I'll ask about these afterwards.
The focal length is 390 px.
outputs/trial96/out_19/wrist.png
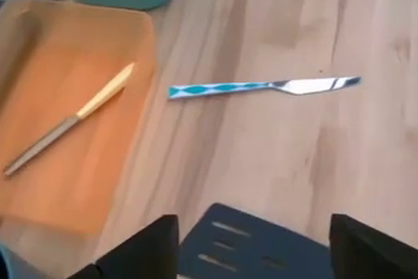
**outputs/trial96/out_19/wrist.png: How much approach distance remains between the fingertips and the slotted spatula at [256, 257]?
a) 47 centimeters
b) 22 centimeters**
b) 22 centimeters

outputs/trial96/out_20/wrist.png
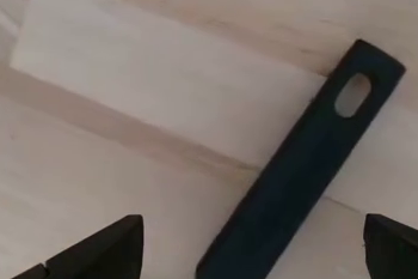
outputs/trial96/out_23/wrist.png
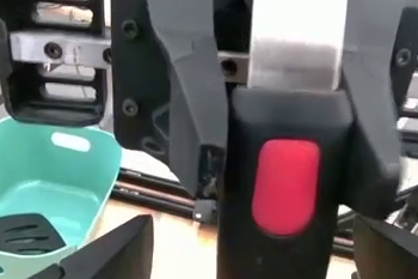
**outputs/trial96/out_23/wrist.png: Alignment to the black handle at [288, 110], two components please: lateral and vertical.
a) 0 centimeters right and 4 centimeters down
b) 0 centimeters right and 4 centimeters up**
b) 0 centimeters right and 4 centimeters up

